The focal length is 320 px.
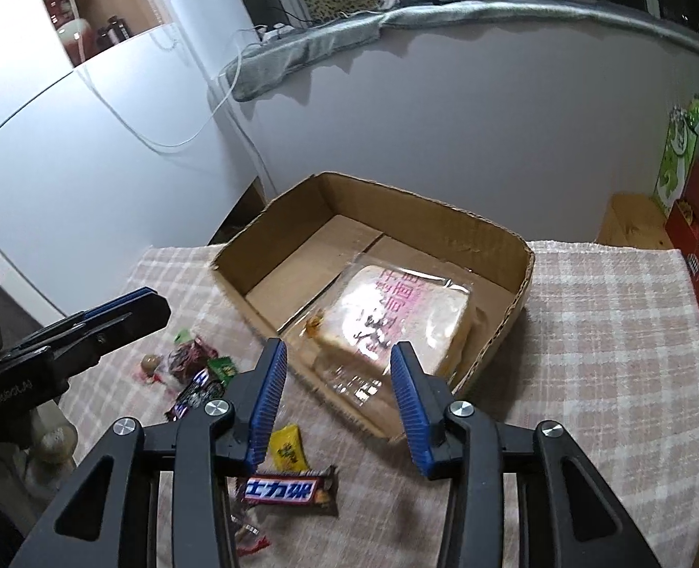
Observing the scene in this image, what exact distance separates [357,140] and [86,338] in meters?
0.704

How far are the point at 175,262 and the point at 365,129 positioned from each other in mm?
498

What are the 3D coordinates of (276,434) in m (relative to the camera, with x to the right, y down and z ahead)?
(-0.059, 0.125, 0.233)

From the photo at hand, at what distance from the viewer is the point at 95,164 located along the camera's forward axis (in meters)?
0.406

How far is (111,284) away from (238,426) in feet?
1.884

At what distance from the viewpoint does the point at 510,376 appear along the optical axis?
21.0 cm

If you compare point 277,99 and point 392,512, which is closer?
point 392,512

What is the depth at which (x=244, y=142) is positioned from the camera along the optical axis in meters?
0.776

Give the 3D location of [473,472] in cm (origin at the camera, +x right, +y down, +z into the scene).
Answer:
(2.8, 4.2, 5.7)

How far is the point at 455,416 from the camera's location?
3.04 inches

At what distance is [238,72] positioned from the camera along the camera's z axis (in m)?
0.585

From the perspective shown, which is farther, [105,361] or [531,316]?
[105,361]

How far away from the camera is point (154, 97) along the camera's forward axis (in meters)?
0.495

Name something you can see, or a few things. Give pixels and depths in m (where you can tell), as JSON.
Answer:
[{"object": "checked cloth", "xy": [604, 344]}, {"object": "open cardboard box", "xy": [511, 258], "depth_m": 0.225}, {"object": "chocolate bar", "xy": [290, 492], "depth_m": 0.181}]

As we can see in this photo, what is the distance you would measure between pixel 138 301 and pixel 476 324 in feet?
0.765

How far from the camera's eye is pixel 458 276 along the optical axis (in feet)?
0.891

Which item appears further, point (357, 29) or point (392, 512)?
point (357, 29)

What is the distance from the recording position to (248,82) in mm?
609
